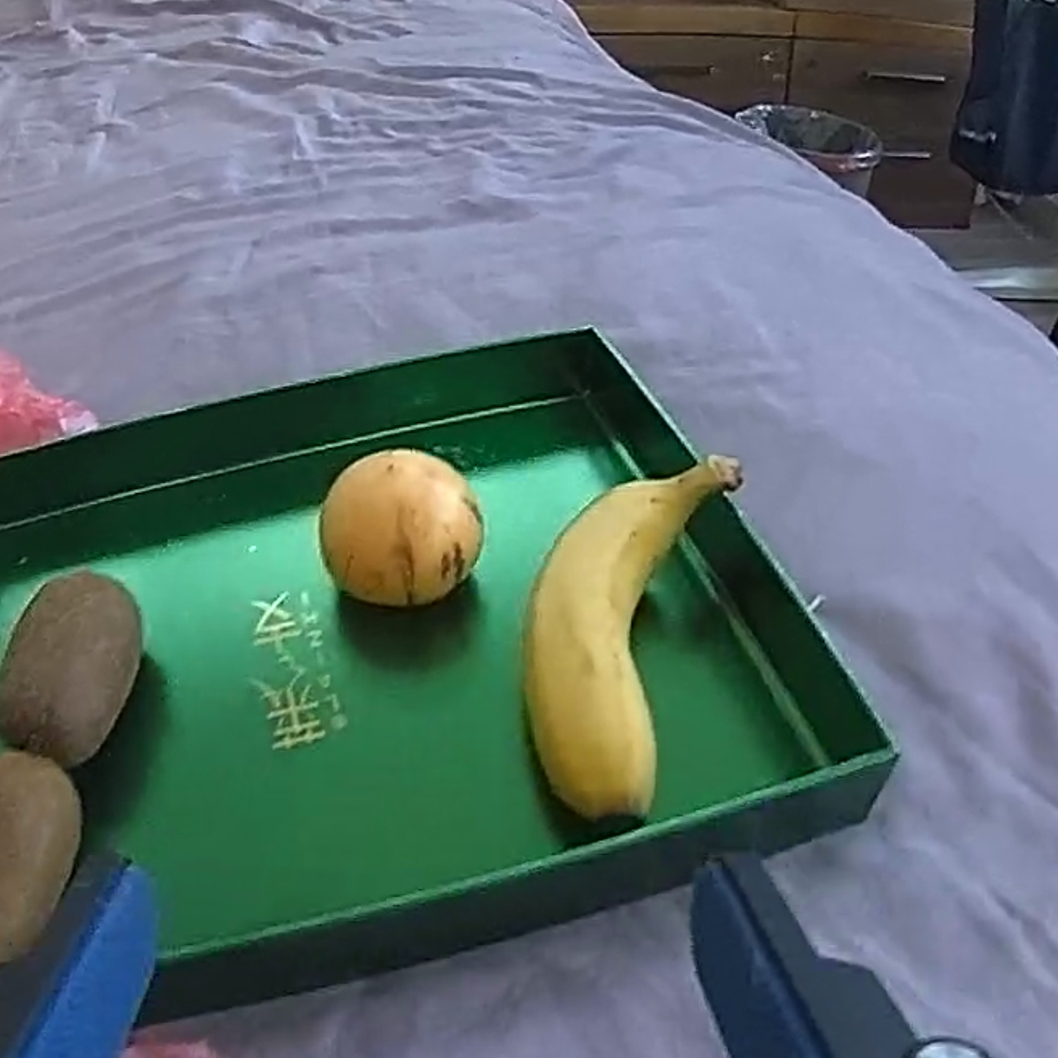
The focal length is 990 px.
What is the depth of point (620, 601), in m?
0.283
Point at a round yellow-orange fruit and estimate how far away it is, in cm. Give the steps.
Pixel: (396, 524)
Edge pixels: (319, 529), (483, 529)
Span in pixels = 483 − 319 = 164 px
Actual span ≈ 5.2 cm
Depth = focal length × actual span ÷ span in pixels = 990 × 5.2 ÷ 164 = 31.4 cm
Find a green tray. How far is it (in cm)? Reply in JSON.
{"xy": [388, 834], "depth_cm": 26.2}
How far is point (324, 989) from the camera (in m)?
0.228
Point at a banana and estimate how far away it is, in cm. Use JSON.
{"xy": [598, 641], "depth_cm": 26.9}
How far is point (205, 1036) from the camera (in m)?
0.220
